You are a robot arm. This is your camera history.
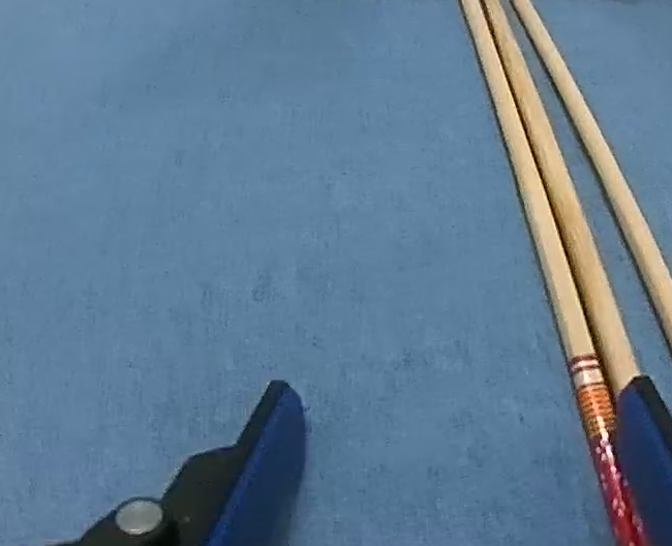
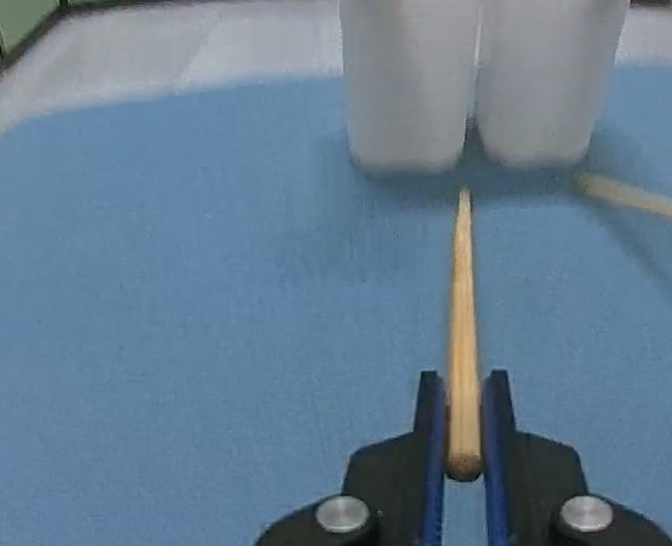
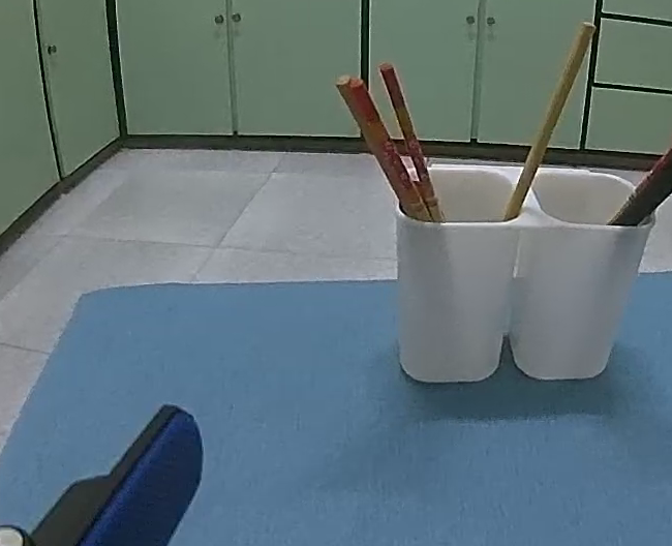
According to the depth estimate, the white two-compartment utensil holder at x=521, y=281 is 359 millimetres from the camera.
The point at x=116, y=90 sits 2186 millimetres from the camera.
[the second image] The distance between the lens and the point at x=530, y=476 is 83 millimetres.
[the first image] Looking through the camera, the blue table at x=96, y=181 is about 165 millimetres away.
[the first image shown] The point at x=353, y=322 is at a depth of 136 millimetres.
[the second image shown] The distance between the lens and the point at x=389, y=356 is 253 millimetres.
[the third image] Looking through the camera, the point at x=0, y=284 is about 1500 millimetres away.
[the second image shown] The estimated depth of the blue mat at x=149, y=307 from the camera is 284 millimetres.
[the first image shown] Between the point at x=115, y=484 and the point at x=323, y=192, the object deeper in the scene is the point at x=323, y=192.
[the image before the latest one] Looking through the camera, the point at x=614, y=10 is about 272 millimetres away.
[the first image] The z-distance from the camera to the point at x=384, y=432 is 122 millimetres.
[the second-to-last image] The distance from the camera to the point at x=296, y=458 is 224 millimetres.
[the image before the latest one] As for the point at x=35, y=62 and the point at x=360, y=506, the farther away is the point at x=35, y=62.
